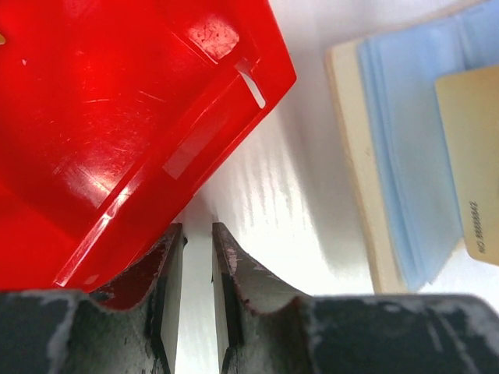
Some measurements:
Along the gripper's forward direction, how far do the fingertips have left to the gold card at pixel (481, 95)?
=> 27 mm
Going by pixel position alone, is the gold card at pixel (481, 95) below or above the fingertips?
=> above
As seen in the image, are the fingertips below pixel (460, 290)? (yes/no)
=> no
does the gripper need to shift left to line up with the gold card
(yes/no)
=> no
